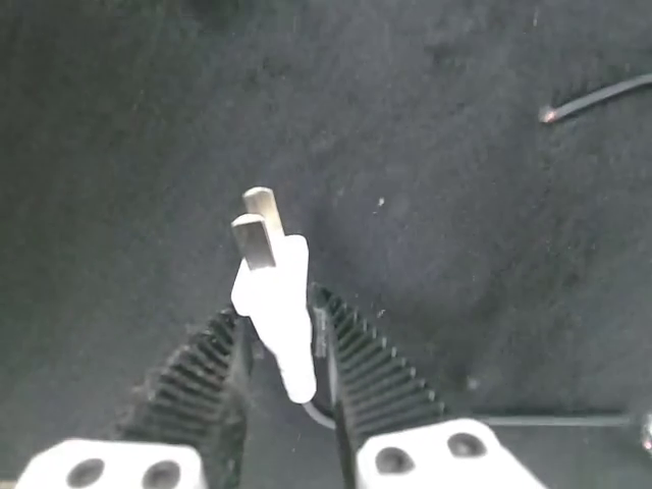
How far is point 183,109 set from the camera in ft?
0.382

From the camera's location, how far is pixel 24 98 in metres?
0.112

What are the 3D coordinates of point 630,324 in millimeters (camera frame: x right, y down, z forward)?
(99, 28, 149)

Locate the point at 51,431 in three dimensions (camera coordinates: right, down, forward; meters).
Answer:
(-0.080, 0.058, 0.138)

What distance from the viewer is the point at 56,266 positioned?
12.4 centimetres

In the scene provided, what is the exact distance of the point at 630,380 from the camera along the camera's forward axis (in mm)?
155

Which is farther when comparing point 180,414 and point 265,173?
point 265,173

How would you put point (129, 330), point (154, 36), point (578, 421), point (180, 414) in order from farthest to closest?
point (578, 421)
point (129, 330)
point (154, 36)
point (180, 414)

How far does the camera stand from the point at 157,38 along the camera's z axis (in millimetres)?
111

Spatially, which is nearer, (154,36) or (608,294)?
(154,36)

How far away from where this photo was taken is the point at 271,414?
0.471 feet

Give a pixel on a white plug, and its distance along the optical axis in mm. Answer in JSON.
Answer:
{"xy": [273, 295], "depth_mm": 110}

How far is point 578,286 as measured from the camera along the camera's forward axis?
0.468ft

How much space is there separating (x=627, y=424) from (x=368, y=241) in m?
0.116

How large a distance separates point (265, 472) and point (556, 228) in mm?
117

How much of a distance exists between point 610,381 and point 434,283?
0.240 feet

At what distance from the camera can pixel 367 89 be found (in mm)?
119

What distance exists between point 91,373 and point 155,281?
0.034m
